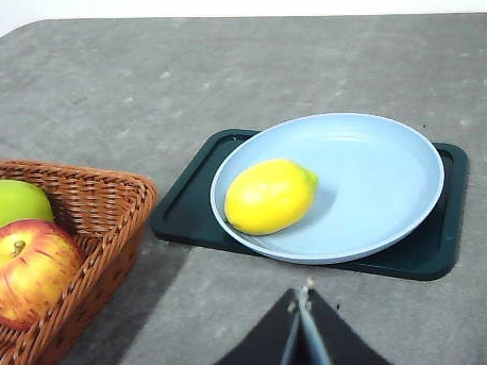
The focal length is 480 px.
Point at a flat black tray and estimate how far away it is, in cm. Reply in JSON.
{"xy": [436, 247], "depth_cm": 37.0}
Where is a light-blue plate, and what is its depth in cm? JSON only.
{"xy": [388, 178], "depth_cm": 42.7}
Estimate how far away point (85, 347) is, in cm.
35.4
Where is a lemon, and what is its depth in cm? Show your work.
Location: (269, 195)
Edges: (225, 196), (314, 196)
Apparent span = 314 - 225 = 89 px
Physical span: about 7.0 cm
Depth = focal length * physical span / apparent span = 480 * 7.0 / 89 = 37.8 cm
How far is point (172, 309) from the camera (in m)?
0.37
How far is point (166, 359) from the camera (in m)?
0.34
